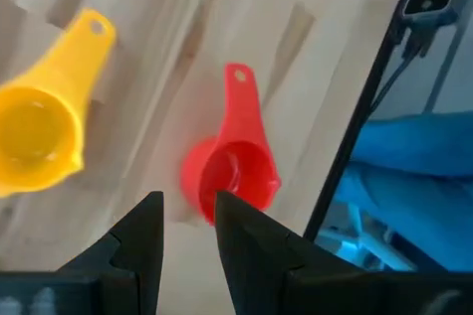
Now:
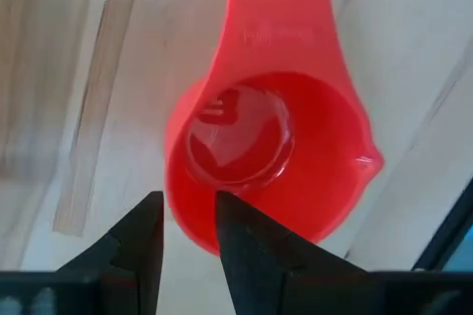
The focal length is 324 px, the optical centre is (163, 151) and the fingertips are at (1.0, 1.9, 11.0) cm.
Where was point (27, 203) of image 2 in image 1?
[96, 206]
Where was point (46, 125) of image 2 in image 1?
[116, 162]
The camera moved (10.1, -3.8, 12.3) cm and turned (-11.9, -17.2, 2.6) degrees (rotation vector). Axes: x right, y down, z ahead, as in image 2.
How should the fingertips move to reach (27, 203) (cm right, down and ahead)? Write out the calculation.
In image 1: (96, 206)
Lens distortion: small
With the camera's turn undone = (96, 206) rotated by (11.9, 17.2, -2.6) degrees = (196, 138)
Disparity in x = 196 − 27 = 169 px
Pixels from centre = 196 − 163 = 33 px
Depth = (focal length × move right − pixels from centre × move ahead) / disparity = (324 × 10.1 − 33 × 12.3) / 169 = (3272.4 − 405.9) / 169 = 2866.5 / 169 = 17.0 cm
Right of the camera = (x − centre x) × depth / focal length = (27 − 163) × 17.0 / 324 = -7.1 cm
Down from the camera = (y − centre y) × depth / focal length = (203 − 151) × 17.0 / 324 = 2.7 cm
Offset = (right, down, depth) − fingertips = (-7.1, 2.7, 17.0) − (1.0, 1.9, 11.0) = (-8.1, 0.8, 6.0) cm
Between the fingers? no
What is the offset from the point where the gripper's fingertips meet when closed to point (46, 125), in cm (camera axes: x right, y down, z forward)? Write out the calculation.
In image 1: (116, 162)
Lens distortion: small
With the camera's turn undone = (116, 162) rotated by (11.9, 17.2, -2.6) degrees = (213, 94)
Disparity in x = 213 − 46 = 167 px
Pixels from centre = 213 − 163 = 50 px
Depth = (focal length × move right − pixels from centre × move ahead) / disparity = (324 × 10.1 − 50 × 12.3) / 167 = (3272.4 − 615) / 167 = 2657.4 / 167 = 15.9 cm
Right of the camera = (x − centre x) × depth / focal length = (46 − 163) × 15.9 / 324 = -5.7 cm
Down from the camera = (y − centre y) × depth / focal length = (125 − 151) × 15.9 / 324 = -1.3 cm
Offset = (right, down, depth) − fingertips = (-5.7, -1.3, 15.9) − (1.0, 1.9, 11.0) = (-6.7, -3.2, 4.9) cm
Between the fingers? no
